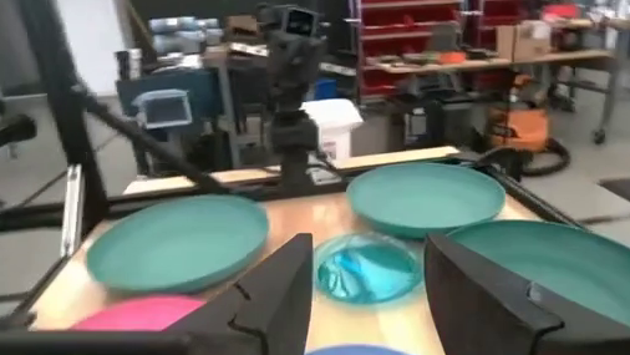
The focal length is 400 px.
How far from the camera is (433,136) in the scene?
2.955m

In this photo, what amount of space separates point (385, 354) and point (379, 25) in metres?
3.806

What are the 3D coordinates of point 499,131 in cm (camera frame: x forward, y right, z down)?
(307.3, 142.8, -35.5)

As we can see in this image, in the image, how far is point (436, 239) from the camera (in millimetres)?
100

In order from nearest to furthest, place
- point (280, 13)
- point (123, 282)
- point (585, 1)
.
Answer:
point (123, 282)
point (280, 13)
point (585, 1)

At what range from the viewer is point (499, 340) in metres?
0.067

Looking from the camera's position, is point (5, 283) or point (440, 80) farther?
point (440, 80)

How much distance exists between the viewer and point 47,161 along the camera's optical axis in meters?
3.469

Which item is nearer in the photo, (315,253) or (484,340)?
(484,340)

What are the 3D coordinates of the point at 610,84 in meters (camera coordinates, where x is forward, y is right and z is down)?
(3.232, 2.441, -0.771)

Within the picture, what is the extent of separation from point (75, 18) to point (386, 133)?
3.130m

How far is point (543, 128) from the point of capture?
3011 millimetres

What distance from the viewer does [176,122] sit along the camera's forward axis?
256.4 cm

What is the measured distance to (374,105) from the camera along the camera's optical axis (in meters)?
3.533

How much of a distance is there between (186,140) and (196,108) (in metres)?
0.415

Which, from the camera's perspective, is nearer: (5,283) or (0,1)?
(5,283)

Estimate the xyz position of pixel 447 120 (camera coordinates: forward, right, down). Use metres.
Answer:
(3.025, 1.003, -0.432)

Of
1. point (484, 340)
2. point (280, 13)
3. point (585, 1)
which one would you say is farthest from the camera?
point (585, 1)

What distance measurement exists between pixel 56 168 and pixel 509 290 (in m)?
3.791

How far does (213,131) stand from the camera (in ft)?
9.794

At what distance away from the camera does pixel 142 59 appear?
8.915ft

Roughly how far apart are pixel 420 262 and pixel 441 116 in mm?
2595

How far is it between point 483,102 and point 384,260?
2.955 metres
